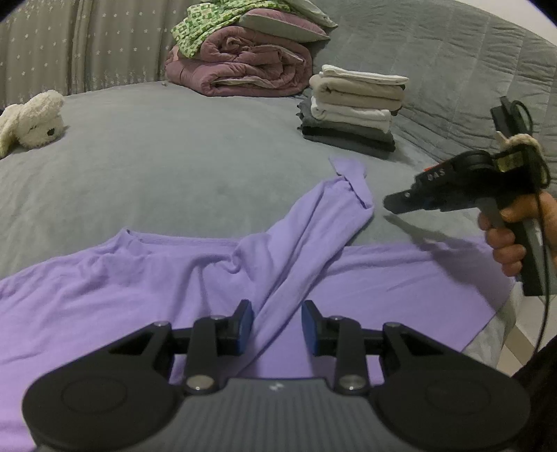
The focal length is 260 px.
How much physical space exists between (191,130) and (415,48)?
0.819 m

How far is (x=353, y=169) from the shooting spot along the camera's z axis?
413mm

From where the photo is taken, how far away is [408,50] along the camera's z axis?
64.0 centimetres

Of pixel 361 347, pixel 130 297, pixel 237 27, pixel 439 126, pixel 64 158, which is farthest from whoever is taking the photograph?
pixel 237 27

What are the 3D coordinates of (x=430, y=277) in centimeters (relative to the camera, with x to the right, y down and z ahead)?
(15.3, 3.2, 22.6)

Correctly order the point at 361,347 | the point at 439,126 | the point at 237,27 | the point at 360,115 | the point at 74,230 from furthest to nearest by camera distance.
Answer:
the point at 237,27 → the point at 439,126 → the point at 360,115 → the point at 74,230 → the point at 361,347

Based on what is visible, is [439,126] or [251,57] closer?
[439,126]

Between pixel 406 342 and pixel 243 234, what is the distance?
0.170 metres

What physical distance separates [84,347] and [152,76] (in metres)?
2.437

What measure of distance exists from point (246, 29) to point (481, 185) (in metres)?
1.009

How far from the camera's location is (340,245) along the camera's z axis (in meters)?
0.235

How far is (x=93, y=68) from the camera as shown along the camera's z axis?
1350 millimetres

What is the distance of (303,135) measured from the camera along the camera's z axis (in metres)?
0.524

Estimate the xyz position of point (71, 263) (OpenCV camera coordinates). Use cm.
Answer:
(-15.7, 1.4, 15.4)

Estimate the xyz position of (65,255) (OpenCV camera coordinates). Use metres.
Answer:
(-0.167, 0.008, 0.157)

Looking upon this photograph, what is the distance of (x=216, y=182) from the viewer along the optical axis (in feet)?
0.974

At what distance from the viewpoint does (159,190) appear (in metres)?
0.265

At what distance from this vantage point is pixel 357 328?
0.091 metres

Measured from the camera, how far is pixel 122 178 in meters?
0.273

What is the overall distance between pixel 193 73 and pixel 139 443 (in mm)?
1114

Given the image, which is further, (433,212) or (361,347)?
(433,212)

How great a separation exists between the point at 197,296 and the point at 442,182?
8.63 inches

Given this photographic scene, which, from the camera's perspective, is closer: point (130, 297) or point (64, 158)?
point (130, 297)
